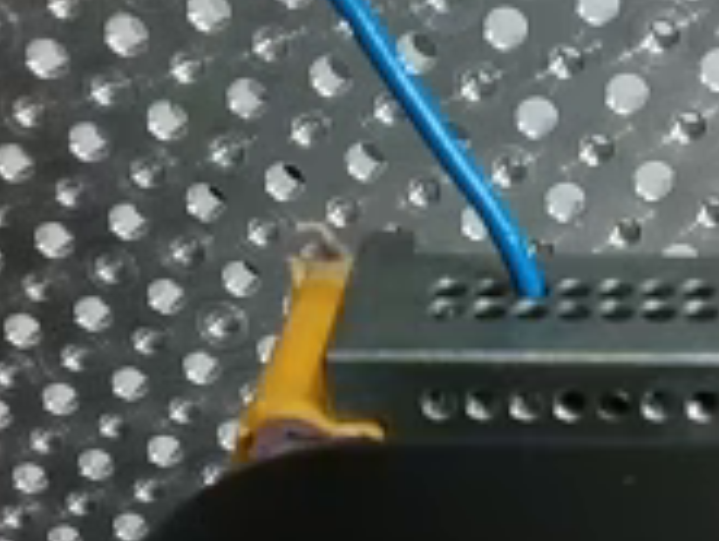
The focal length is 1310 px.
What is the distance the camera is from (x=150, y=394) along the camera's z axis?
0.338 m

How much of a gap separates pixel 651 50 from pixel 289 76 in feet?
0.262

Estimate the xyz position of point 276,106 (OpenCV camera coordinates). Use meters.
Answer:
(-0.018, -0.037, 0.299)

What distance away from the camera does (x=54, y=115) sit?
0.310m

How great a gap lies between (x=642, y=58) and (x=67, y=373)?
16.1 centimetres

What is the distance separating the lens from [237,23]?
0.292m

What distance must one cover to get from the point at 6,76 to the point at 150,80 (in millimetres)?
33

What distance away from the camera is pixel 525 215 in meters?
0.304

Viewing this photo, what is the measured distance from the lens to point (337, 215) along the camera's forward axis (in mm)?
309

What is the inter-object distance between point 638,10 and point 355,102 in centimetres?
6.6

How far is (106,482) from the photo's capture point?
1.161ft

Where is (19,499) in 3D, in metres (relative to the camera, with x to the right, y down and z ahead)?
(-0.087, 0.060, 0.363)

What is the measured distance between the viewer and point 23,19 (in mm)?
301

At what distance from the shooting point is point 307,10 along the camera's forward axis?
288 mm

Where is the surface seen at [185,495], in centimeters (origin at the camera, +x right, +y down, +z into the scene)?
(-4.4, 5.8, 35.2)

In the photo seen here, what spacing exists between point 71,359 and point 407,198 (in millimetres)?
97

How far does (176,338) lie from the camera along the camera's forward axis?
33.0cm

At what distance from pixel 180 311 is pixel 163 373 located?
18mm
